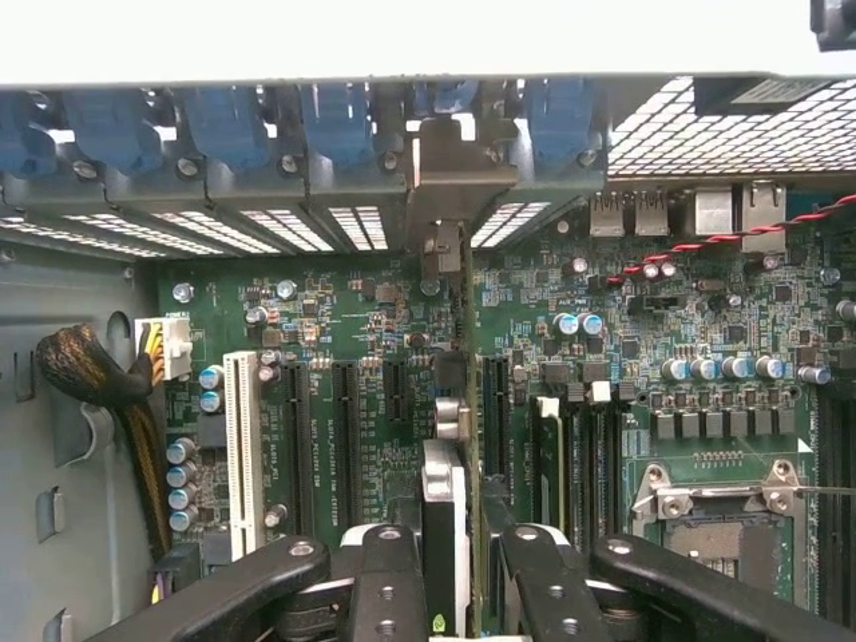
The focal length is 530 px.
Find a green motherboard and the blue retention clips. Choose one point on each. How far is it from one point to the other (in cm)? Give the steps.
Green motherboard: pixel (627, 335), depth ≈ 22.1 cm
Blue retention clips: pixel (335, 129), depth ≈ 9.5 cm
Offset in the image plane ≈ 10.8 cm
Depth offset = 22.1 - 9.5 = 12.6 cm
Total distance = √(offset in the image plane² + depth offset²) = √(10.8² + 12.6²) = 16.6 cm
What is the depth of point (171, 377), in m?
0.19
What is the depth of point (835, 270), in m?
0.22
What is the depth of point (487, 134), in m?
0.11
